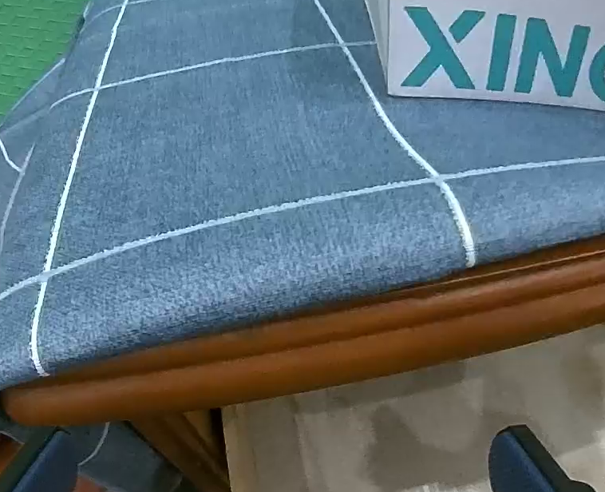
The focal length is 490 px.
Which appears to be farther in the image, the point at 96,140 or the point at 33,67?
the point at 33,67

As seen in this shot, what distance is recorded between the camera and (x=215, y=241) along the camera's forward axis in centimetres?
14.4

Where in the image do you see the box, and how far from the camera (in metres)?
[567,1], 0.163 metres

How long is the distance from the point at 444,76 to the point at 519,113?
3.7cm

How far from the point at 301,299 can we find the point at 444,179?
6.0 cm

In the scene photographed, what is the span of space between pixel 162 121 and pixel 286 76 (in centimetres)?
6.2

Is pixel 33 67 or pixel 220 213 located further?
pixel 33 67

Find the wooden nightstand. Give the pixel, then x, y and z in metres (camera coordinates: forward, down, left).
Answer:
[415, 329], at (0.148, 0.025, -0.035)

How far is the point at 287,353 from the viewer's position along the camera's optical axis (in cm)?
14.5

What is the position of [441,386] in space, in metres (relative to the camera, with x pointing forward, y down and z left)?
(0.356, 0.106, -0.108)

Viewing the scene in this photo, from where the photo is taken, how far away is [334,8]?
0.919 feet

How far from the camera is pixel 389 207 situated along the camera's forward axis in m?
0.143

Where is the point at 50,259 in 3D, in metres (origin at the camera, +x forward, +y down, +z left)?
(0.151, 0.003, 0.085)

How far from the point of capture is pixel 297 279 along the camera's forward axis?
133 mm

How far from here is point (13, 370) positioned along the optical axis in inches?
5.02

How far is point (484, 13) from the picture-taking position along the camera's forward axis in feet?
0.569

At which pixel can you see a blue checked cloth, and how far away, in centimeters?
(255, 169), 17.3 centimeters

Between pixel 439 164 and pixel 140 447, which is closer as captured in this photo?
pixel 439 164

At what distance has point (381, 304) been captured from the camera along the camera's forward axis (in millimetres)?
144

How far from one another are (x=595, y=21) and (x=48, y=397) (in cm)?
25.4
